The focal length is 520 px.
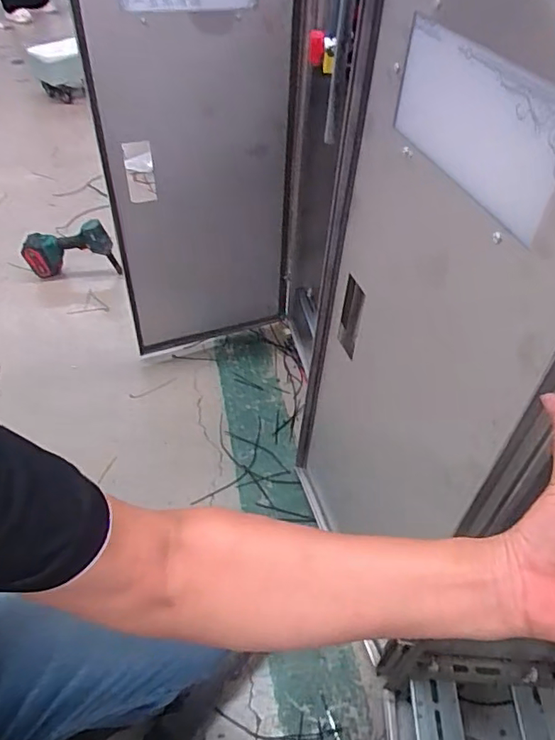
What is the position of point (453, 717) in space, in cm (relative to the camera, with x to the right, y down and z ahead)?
(25.6, 50.6, 76.3)

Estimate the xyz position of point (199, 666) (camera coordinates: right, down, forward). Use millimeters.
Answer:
(-69, 261, 462)

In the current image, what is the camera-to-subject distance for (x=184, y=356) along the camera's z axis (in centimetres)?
141.7

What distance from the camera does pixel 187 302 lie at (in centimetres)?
141.2

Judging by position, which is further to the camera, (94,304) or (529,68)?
(94,304)

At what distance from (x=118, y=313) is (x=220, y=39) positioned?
2.701 ft

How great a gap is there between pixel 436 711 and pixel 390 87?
841 millimetres

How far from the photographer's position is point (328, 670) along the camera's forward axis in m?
0.897

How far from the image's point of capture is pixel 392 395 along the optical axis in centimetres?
78.8

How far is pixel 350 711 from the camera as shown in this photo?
0.857 m

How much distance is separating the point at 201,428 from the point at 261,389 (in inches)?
7.58

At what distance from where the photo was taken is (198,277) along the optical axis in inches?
54.61

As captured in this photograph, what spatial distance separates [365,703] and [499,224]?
2.604ft

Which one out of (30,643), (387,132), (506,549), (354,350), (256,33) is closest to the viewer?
(506,549)

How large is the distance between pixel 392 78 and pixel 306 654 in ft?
2.897

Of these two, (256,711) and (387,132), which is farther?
(256,711)

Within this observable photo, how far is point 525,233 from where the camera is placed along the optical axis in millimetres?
413

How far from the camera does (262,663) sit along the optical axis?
0.902m

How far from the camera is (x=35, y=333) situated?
1.507 metres

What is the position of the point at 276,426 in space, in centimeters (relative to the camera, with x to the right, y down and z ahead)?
(-0.3, 13.8, 127.7)

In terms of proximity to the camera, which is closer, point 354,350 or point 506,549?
point 506,549

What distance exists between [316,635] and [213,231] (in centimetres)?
111.4

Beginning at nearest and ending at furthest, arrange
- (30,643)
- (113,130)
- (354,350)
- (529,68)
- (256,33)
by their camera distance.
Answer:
(529,68) → (30,643) → (354,350) → (256,33) → (113,130)
